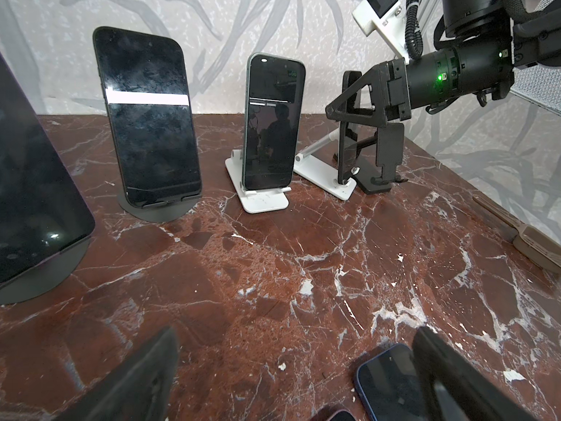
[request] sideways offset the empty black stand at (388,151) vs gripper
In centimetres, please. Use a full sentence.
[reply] The lateral offset of the empty black stand at (388,151) from the gripper fingertips is 15.9 cm to the right.
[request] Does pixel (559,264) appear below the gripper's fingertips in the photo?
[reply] No.
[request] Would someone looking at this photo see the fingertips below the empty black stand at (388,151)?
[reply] Yes.
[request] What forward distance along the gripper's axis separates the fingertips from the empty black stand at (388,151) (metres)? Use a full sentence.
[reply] The forward offset of the empty black stand at (388,151) from the gripper's fingertips along the gripper's pointing direction is 0.348 m.
